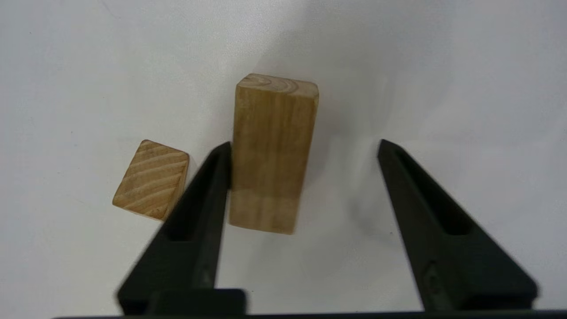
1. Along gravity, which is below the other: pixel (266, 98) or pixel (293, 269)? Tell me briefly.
It's pixel (293, 269).
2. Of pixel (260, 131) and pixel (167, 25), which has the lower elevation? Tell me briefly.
It's pixel (167, 25).
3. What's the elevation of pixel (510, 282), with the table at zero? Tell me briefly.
It's 2.9 inches up.
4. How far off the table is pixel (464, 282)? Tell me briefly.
It's 2.9 inches up.
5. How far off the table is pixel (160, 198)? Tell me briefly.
It's 0.8 inches up.
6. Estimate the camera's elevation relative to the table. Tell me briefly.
The camera is at 5.1 inches.
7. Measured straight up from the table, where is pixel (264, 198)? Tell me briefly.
Its height is 1.1 inches.
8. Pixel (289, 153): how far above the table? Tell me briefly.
Its height is 1.2 inches.
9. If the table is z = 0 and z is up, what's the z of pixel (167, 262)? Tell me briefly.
Its height is 2.9 inches.
